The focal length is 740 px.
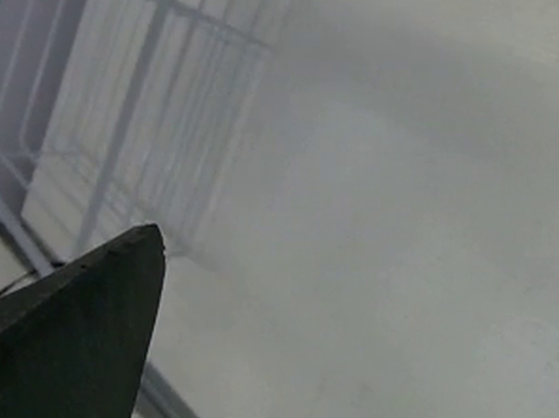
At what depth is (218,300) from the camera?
2.035 feet

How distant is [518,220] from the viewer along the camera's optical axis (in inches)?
16.32

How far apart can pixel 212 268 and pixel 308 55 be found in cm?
19.4

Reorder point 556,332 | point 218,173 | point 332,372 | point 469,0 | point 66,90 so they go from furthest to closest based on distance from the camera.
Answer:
point 66,90 → point 218,173 → point 332,372 → point 469,0 → point 556,332

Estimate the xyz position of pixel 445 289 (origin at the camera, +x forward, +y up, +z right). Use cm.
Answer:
(45.0, -4.9, 10.2)

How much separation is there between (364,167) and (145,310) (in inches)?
14.81

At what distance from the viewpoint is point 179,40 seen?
700 millimetres

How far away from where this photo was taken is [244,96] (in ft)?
2.03

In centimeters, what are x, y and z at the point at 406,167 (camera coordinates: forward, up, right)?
(48.2, 2.7, 8.4)

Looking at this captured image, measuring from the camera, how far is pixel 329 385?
51.8 cm

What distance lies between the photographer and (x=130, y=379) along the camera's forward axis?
0.14 m

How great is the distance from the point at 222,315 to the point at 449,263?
0.23m

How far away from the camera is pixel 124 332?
0.14 meters

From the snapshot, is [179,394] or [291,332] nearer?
[291,332]

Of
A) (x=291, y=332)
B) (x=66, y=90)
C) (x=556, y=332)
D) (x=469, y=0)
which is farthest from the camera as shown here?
(x=66, y=90)

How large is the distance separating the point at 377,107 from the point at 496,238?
13.3 centimetres

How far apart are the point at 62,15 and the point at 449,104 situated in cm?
58.9

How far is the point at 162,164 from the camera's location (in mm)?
701

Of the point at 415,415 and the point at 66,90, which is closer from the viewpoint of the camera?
the point at 415,415

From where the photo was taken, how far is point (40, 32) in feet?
2.92

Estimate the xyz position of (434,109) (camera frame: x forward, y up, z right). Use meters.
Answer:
(0.467, 0.064, 0.100)

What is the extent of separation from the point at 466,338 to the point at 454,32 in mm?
192

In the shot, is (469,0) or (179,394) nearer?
(469,0)
